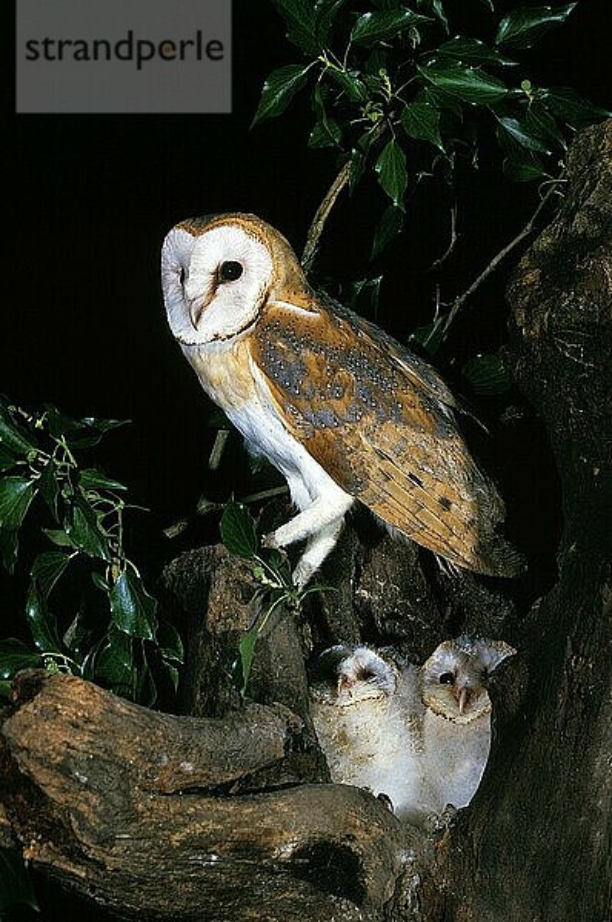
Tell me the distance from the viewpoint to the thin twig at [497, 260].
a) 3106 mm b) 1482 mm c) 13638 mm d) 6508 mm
b) 1482 mm
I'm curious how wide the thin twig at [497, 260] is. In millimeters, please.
5 mm
